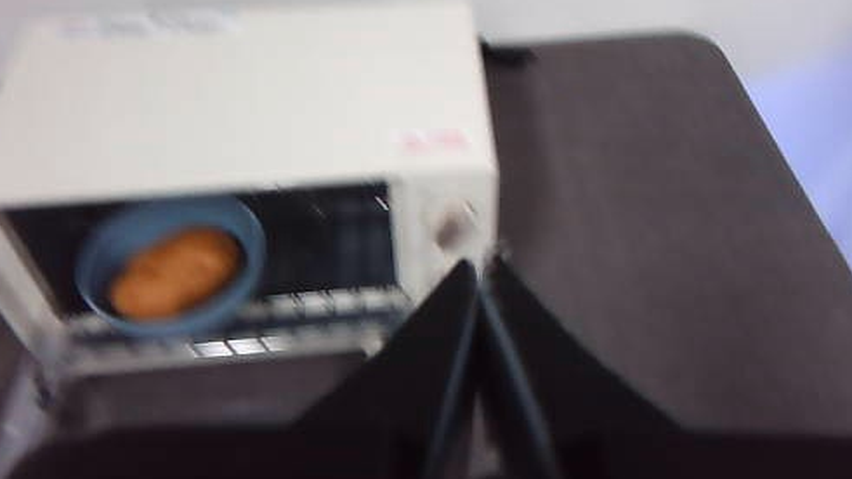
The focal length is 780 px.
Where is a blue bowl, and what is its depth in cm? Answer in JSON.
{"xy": [150, 223], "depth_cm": 56.5}
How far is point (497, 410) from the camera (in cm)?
10.7
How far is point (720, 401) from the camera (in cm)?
62.2
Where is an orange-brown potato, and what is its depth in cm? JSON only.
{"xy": [184, 268], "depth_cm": 53.3}
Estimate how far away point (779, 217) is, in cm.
76.4
